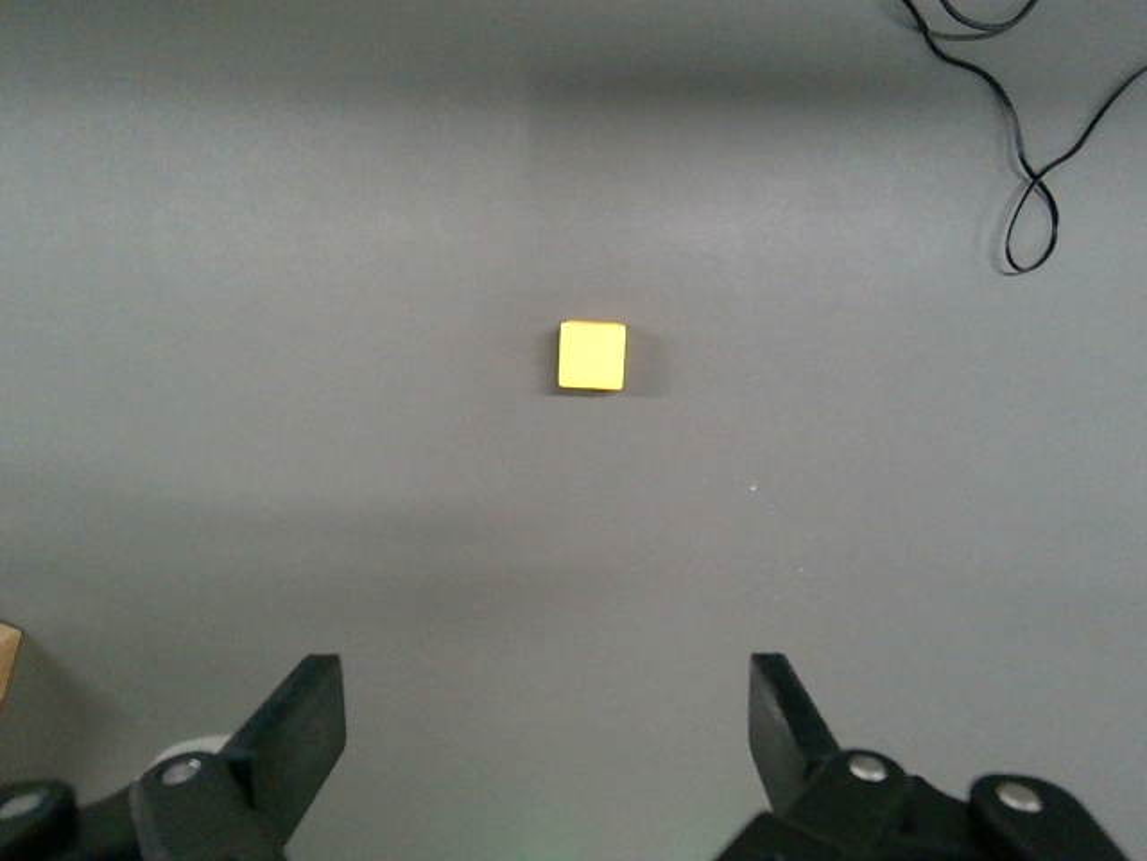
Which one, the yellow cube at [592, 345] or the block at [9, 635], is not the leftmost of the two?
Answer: the yellow cube
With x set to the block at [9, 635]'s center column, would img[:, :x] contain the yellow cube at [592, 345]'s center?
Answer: no
